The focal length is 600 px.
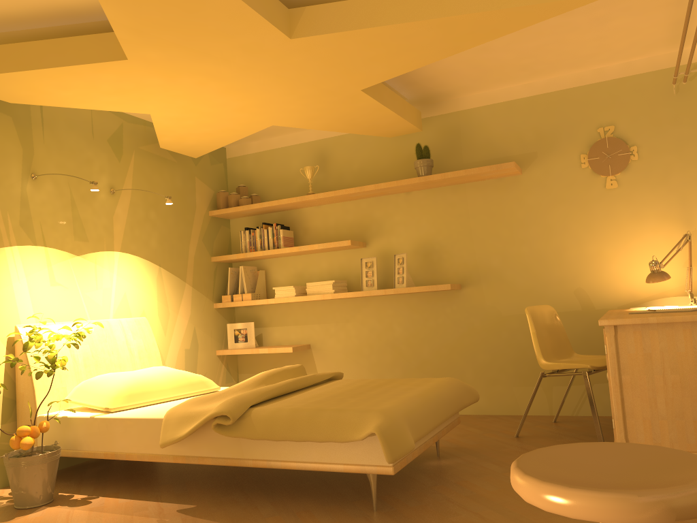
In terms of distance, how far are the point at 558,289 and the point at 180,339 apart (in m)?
2.88

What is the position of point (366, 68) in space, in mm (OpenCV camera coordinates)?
(99, -1058, 3309)

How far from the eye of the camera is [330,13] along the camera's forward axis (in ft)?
9.40

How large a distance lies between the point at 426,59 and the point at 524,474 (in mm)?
2647

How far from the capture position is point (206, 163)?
17.3 ft

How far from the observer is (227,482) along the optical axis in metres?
3.13

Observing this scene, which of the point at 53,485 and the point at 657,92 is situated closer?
the point at 53,485

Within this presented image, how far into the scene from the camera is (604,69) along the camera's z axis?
4.20 m

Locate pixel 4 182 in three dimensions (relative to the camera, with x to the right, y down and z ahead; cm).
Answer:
(-201, -46, 352)

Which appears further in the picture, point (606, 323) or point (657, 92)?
point (657, 92)

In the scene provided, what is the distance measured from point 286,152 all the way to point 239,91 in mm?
1763

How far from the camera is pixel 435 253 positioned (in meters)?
4.67

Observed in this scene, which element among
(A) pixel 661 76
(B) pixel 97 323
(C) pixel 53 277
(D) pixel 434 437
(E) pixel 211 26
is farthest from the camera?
(A) pixel 661 76

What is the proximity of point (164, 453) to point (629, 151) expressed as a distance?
347 cm

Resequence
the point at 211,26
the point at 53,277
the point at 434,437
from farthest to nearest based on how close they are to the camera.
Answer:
the point at 53,277 > the point at 434,437 > the point at 211,26

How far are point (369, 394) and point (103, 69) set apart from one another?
2.13 metres

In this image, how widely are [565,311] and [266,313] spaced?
248cm

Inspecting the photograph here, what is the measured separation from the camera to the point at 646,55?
4055 millimetres

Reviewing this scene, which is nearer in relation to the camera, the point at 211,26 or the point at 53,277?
the point at 211,26

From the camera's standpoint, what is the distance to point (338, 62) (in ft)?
10.5

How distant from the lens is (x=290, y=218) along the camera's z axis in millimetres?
5232

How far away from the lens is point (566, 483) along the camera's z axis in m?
0.99

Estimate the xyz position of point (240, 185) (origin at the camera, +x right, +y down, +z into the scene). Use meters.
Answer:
(-0.95, -0.67, 5.31)
